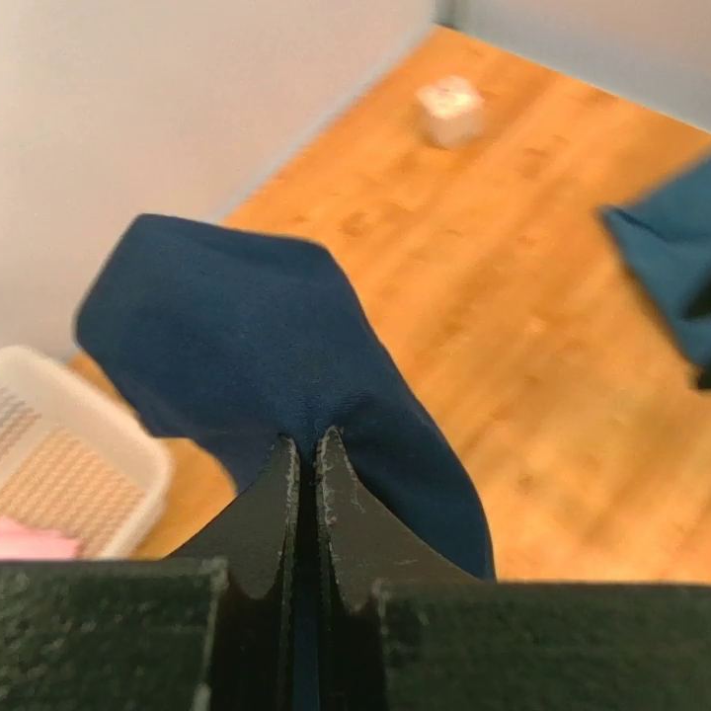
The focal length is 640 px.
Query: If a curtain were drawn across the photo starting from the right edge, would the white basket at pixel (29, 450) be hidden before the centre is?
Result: no
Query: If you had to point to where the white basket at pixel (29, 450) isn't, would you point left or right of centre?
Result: right
